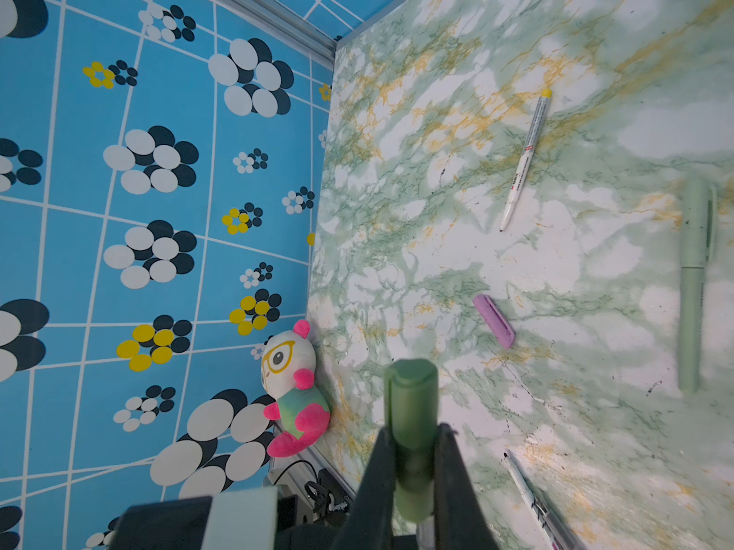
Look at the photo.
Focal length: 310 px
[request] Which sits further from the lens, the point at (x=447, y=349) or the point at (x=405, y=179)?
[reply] point at (x=405, y=179)
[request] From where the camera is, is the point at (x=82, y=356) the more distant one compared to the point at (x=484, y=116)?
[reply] Yep.
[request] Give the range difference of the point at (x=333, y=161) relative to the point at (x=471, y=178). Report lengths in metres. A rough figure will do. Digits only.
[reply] 0.26
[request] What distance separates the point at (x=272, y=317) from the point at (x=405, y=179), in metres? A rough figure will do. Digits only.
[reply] 0.42
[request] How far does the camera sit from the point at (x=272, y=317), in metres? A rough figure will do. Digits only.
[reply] 0.69
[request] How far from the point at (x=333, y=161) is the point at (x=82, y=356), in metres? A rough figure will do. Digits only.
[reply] 0.49
